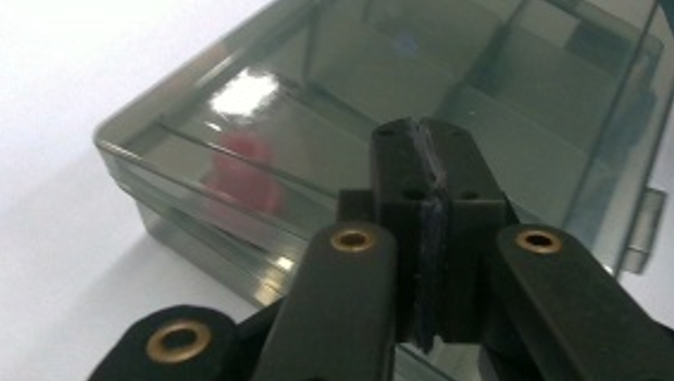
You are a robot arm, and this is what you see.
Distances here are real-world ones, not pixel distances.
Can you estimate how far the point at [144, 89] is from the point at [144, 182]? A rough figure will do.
About 0.08 m, straight-line.

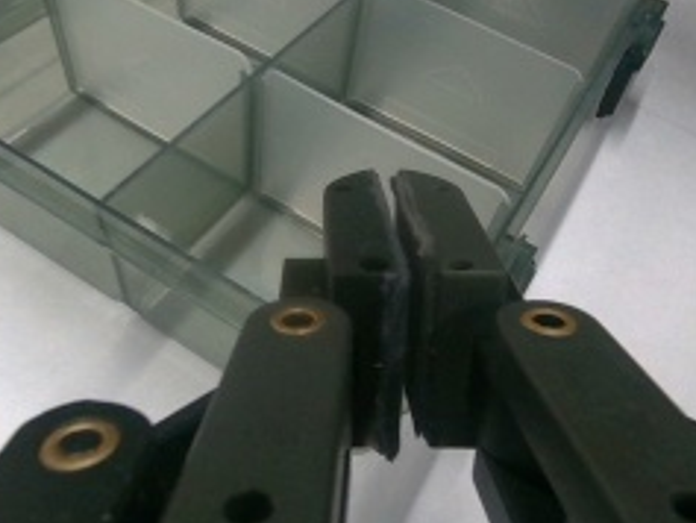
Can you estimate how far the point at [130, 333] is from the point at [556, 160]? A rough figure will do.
About 0.10 m, straight-line.

